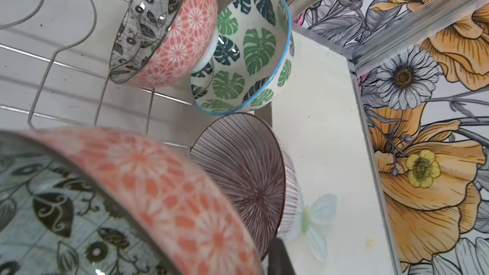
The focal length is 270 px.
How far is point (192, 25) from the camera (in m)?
0.189
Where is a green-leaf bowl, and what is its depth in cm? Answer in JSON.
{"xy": [248, 51], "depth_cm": 30.7}
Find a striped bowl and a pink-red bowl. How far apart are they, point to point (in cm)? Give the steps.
Striped bowl: pixel (243, 178), depth ~ 23.5 cm
Pink-red bowl: pixel (91, 242), depth ~ 12.1 cm
Gap in the image plane ~ 6.3 cm
Depth gap = 23.5 - 12.1 = 11.4 cm
Distance = sqrt(gap in the image plane**2 + depth gap**2) = sqrt(6.3**2 + 11.4**2) = 13.0 cm
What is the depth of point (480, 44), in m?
0.448
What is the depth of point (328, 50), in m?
0.523
